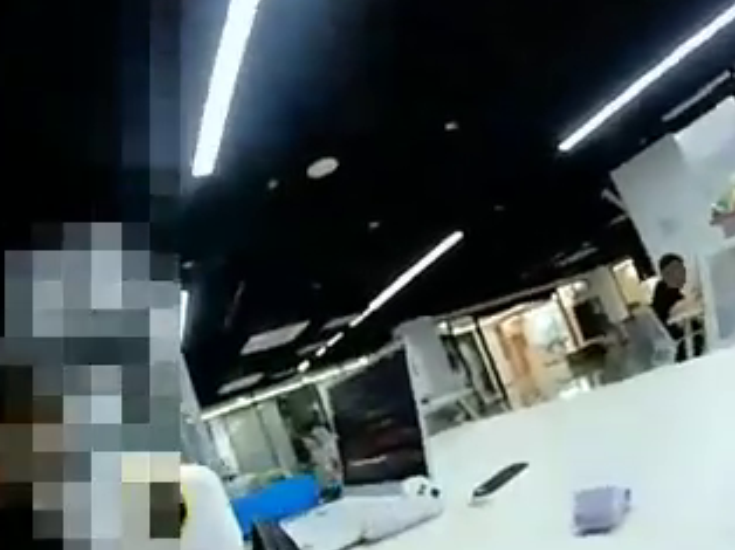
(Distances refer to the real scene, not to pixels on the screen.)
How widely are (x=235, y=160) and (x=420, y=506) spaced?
2806 millimetres

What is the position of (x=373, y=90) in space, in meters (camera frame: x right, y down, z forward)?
(0.053, -1.136, 2.874)

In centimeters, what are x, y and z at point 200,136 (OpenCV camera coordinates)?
(-88.5, -79.1, 254.5)

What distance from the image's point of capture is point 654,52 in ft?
9.921

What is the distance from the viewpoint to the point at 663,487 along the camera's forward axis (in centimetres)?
37.9

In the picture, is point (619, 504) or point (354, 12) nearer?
point (619, 504)

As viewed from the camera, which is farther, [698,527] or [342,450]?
[342,450]

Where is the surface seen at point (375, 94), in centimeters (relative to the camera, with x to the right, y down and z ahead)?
(6.7, -112.3, 292.3)

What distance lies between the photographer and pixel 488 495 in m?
0.621

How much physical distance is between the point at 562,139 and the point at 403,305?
2.447 m

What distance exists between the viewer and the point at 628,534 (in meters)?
0.319

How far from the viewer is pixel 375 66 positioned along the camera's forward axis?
2.671 m

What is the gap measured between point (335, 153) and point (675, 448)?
123.30 inches

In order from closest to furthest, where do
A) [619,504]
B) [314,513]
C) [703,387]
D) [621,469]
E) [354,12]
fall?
1. [619,504]
2. [621,469]
3. [703,387]
4. [314,513]
5. [354,12]

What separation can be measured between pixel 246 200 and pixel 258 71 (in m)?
1.253

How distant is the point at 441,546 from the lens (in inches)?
19.16

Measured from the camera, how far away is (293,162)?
10.826ft

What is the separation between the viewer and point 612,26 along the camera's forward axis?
269.1cm

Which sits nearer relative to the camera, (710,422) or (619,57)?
(710,422)

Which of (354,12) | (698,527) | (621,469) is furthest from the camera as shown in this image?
(354,12)

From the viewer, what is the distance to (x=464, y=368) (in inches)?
201.33

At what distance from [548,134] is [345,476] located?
3.756 m

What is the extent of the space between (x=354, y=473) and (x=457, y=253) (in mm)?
4651
